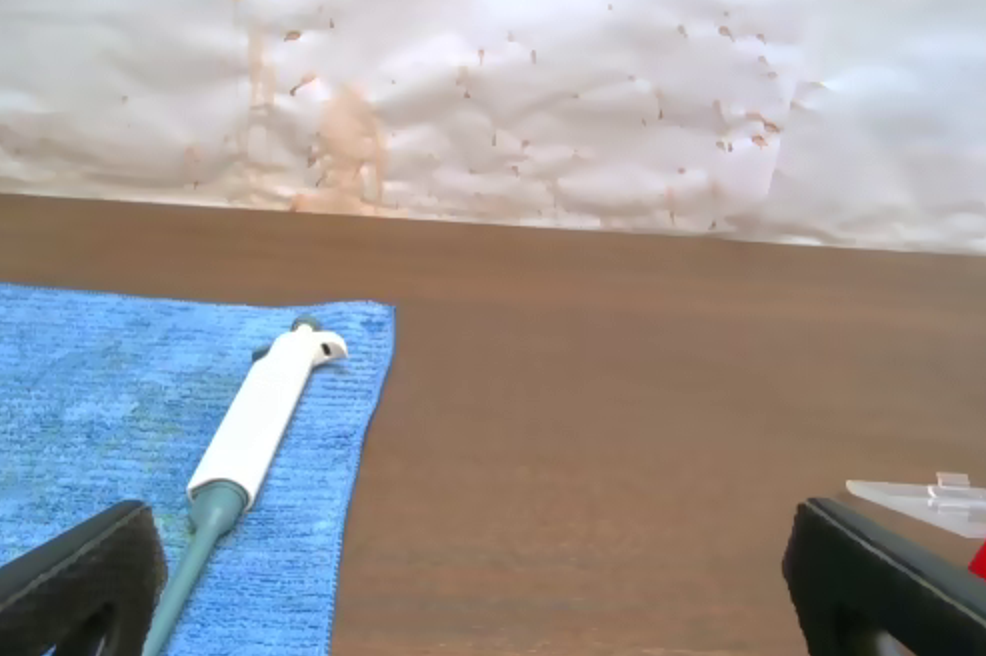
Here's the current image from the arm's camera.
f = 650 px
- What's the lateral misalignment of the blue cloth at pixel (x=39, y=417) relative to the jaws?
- Approximately 24.2 cm to the left.
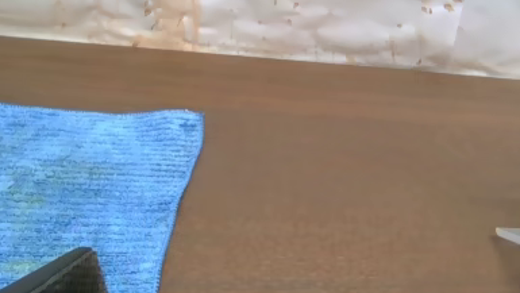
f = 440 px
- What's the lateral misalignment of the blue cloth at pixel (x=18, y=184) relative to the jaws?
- Approximately 23.7 cm to the left.
